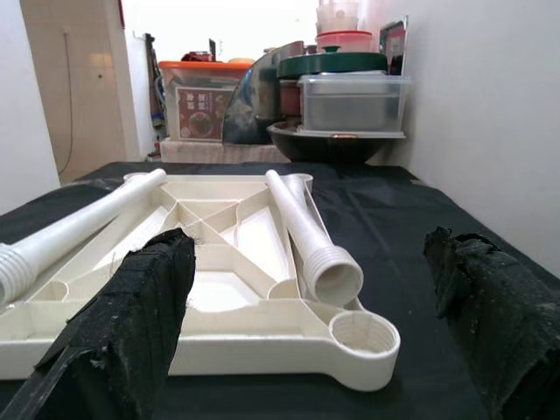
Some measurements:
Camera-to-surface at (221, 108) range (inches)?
53.3 inches or so.
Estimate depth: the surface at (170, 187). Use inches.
About 27.7 inches from the camera.
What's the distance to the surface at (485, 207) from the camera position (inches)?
I'd estimate 24.8 inches.
